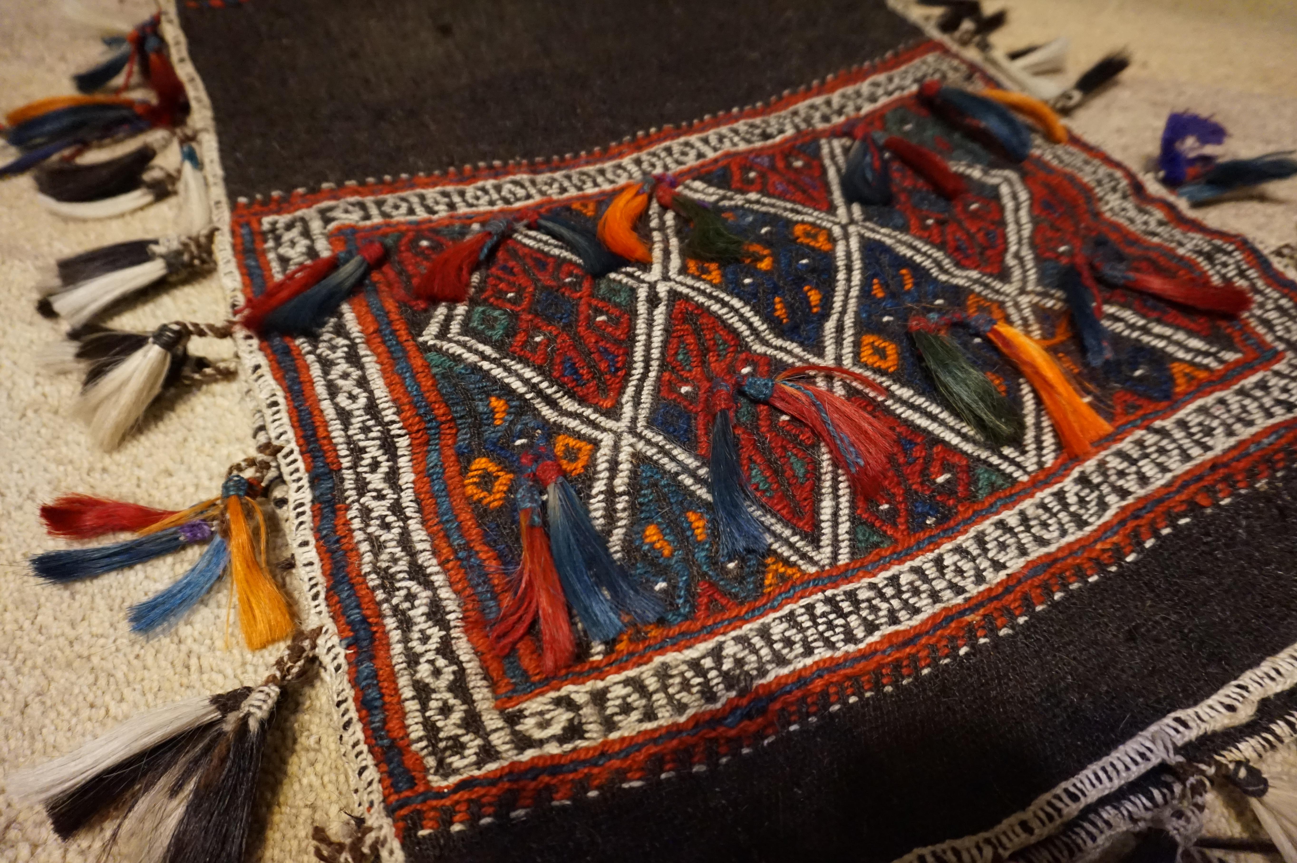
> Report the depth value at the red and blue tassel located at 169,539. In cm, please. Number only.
34.6
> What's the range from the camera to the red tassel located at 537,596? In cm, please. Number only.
30.9
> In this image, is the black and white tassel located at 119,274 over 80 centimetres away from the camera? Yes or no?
No
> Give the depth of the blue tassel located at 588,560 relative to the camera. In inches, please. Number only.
12.5
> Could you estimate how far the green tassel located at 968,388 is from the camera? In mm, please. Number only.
365
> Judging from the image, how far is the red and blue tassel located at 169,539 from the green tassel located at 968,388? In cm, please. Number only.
32.5
